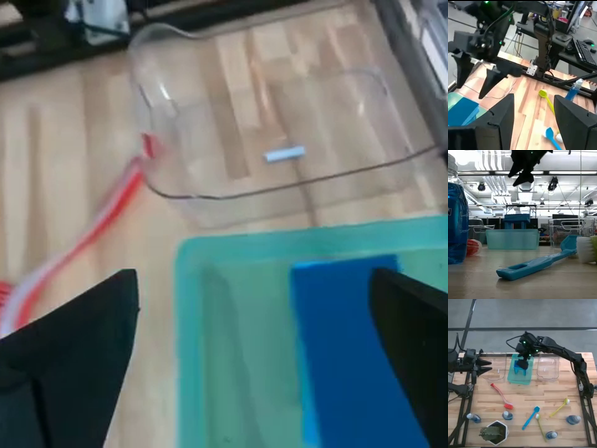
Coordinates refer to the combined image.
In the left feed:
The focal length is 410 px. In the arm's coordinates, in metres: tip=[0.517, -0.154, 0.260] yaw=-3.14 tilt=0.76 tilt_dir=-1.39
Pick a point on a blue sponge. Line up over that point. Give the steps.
Blue sponge: pixel (346, 336)
Where the gripper would land: (289, 354)
Offset right in the image ≈ 0.035 m
Offset up in the image ≈ 0.000 m
Image right, in the arm's axes = (cos(yaw), sin(yaw)) = (cos(-3.14), sin(-3.14)) = (-1.000, -0.002)
Image up, in the arm's axes = (-sin(yaw), cos(yaw)) = (0.002, -1.000)
Move = offset right * image right + offset up * image up = 0.035 * (-1.000, -0.002) + 0.000 * (0.002, -1.000) = (-0.035, 0.000) m
Goal = tip + move = (0.517, -0.154) + (-0.035, 0.000) = (0.482, -0.154) m
Distance to move = sqrt((-0.035)^2 + 0.000^2) = 0.035 m
Lined up to begin with (within 0.02 m)? 0.035 >= 0.02, so no
